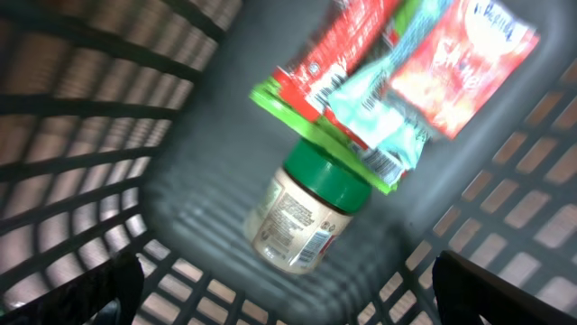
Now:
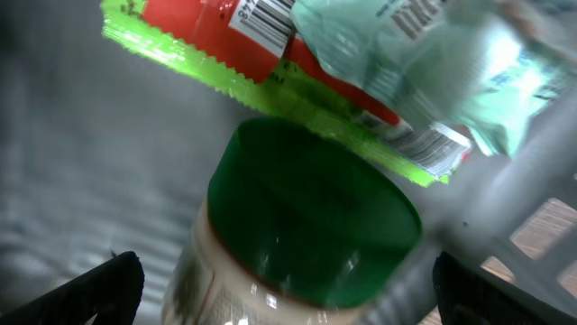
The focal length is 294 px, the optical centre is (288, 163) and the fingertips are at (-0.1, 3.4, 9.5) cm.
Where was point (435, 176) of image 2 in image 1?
[389, 184]
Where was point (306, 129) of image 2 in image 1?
[327, 151]
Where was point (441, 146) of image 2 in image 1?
[389, 164]
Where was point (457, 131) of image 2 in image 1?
[394, 156]
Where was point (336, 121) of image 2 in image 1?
[340, 147]
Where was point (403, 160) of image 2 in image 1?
[373, 173]
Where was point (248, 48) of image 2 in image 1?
[310, 108]
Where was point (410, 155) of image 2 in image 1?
[375, 168]
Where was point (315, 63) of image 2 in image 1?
[334, 117]
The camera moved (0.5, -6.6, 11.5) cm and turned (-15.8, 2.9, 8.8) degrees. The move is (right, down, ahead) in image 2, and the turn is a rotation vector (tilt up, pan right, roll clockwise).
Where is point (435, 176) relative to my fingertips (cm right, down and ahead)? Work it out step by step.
Match in image 1: (389, 184)
Lens distortion: small
Corrected for the turn = (389, 184) rotated by (15.8, -2.9, -8.8) degrees = (371, 88)
Shift in y = 88 - 176 = -88 px
Pixels from centre = 88 - 163 = -75 px
Depth = (focal length * move down - pixels from centre * move ahead) / shift = (294 * (-6.6) - (-75) * 11.5) / (-88) = (-1940.4 - (-862.5)) / (-88) = -1077.9 / (-88) = 12.2 cm
Right of the camera = (x - centre x) * depth / focal length = (435 - 288) * 12.2 / 294 = 6.1 cm
Down from the camera = (y - centre y) * depth / focal length = (176 - 163) * 12.2 / 294 = 0.5 cm
From the fingertips = (right, down, depth) - fingertips = (6.1, 0.5, 12.2) - (-0.1, 3.4, 9.5) = (6.2, -2.9, 2.7) cm
Would the fingertips close on that exact spot? no
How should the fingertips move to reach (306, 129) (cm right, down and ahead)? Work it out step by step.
Match in image 1: (327, 151)
Lens distortion: small
Corrected for the turn = (327, 151) rotated by (15.8, -2.9, -8.8) degrees = (305, 62)
Shift in y = 62 - 129 = -67 px
Pixels from centre = 62 - 163 = -101 px
Depth = (focal length * move down - pixels from centre * move ahead) / shift = (294 * (-6.6) - (-101) * 11.5) / (-67) = (-1940.4 - (-1161.5)) / (-67) = -778.9 / (-67) = 11.6 cm
Right of the camera = (x - centre x) * depth / focal length = (306 - 288) * 11.6 / 294 = 0.7 cm
Down from the camera = (y - centre y) * depth / focal length = (129 - 163) * 11.6 / 294 = -1.3 cm
From the fingertips = (right, down, depth) - fingertips = (0.7, -1.3, 11.6) - (-0.1, 3.4, 9.5) = (0.8, -4.7, 2.1) cm
Would the fingertips close on that exact spot? no
